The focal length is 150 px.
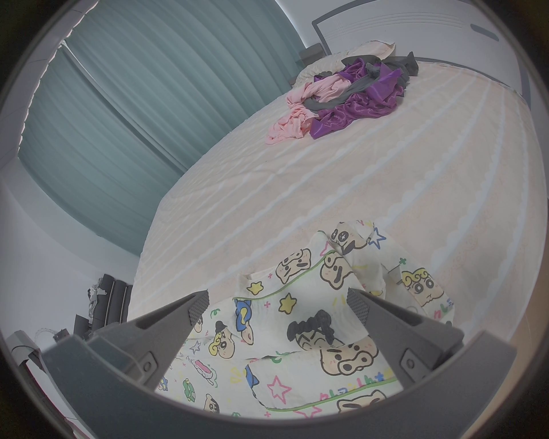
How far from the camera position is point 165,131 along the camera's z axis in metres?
1.04

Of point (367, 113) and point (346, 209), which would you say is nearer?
point (346, 209)

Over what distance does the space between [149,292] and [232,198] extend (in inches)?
17.72

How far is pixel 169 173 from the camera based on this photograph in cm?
131.5

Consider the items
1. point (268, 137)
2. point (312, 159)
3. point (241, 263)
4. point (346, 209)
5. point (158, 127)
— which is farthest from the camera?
point (158, 127)

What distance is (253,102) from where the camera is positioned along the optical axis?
1.18 meters

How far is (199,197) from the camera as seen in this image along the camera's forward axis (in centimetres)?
53.4

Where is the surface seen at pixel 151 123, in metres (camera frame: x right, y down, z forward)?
(-1.104, -0.870, 0.939)

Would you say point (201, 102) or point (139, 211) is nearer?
point (201, 102)

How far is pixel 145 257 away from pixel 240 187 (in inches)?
26.63

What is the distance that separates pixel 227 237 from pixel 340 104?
0.44 meters

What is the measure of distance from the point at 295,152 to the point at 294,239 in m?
0.23

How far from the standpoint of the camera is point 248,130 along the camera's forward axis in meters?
0.72

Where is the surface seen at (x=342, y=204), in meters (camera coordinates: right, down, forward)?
(0.099, -0.023, 0.202)

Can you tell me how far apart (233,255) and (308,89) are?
50.4 cm

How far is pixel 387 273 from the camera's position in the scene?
4.97 inches

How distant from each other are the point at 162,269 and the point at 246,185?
395 millimetres

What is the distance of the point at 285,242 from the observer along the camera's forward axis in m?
0.22

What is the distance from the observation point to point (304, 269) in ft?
0.53

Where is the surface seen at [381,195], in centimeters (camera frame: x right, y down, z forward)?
(14.7, -3.3, 17.5)

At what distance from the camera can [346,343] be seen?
8.8cm

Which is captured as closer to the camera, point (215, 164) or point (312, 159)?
point (312, 159)

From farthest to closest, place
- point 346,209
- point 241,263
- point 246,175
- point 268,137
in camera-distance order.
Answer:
point 268,137, point 246,175, point 241,263, point 346,209
